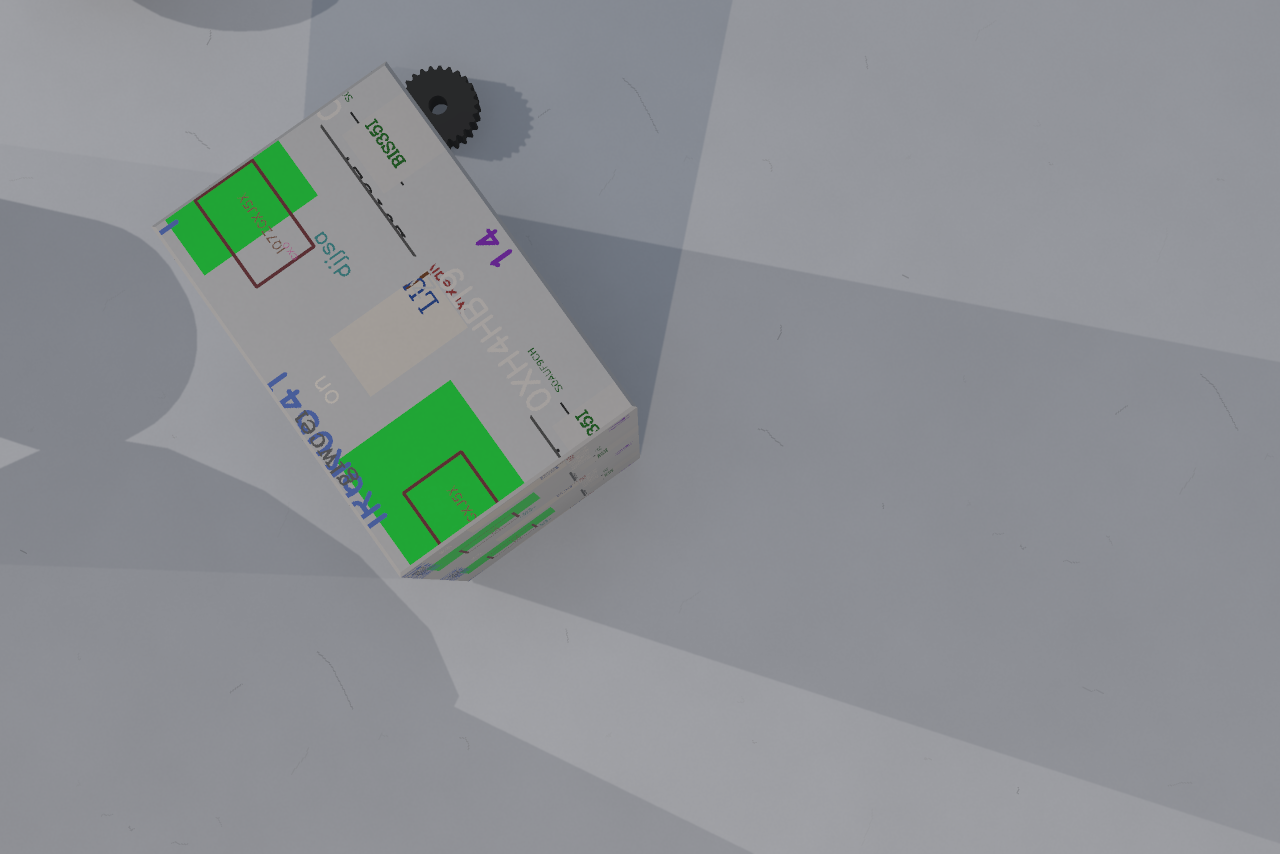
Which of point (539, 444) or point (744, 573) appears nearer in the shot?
point (539, 444)

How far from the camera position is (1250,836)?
0.558 metres

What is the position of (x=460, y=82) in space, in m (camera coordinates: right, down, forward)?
(-0.052, -0.100, 0.567)

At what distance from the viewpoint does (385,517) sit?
40.7cm

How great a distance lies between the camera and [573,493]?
1.703 feet

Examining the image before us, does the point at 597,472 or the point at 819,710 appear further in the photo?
the point at 819,710

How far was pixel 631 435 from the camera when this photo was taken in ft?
1.540

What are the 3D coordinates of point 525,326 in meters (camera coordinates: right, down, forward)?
(-0.024, -0.021, 0.411)

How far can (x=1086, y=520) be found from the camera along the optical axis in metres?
0.566

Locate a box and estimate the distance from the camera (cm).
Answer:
(405, 333), 41.1 cm

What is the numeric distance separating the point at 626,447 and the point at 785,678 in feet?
0.346

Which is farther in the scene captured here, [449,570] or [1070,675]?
[1070,675]

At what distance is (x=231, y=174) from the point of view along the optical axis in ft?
1.357

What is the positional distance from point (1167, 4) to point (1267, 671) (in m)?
0.197

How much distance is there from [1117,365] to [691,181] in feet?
0.443

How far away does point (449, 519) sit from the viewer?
407 millimetres

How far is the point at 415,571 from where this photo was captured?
41.8 centimetres
